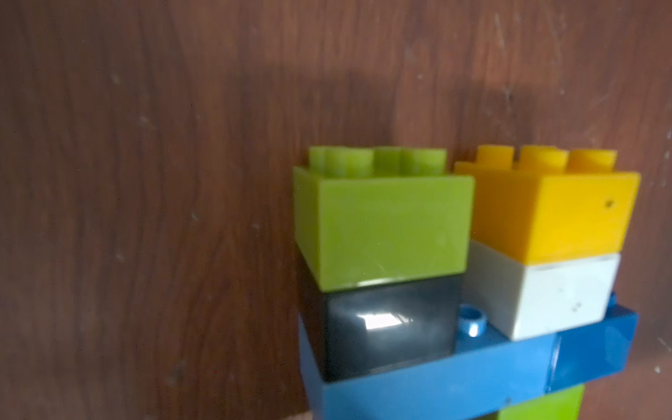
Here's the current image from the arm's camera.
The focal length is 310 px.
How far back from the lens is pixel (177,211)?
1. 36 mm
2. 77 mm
2
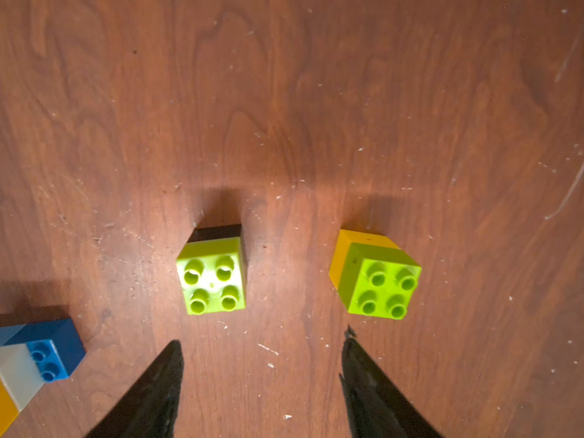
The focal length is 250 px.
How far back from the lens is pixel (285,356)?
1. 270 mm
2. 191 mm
2
